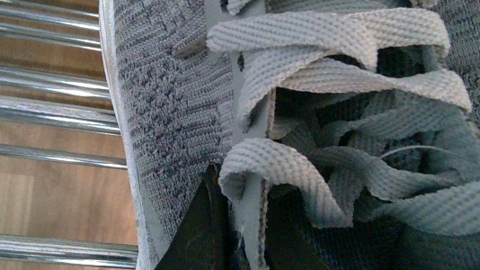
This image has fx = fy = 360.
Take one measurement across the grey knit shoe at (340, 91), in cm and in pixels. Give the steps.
True span ≈ 8.7 cm
Opposite edges: (112, 91), (465, 91)
Span in pixels = 465 − 112 = 353 px
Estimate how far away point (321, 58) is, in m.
0.067
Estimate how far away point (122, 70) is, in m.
0.107
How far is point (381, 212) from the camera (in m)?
0.074
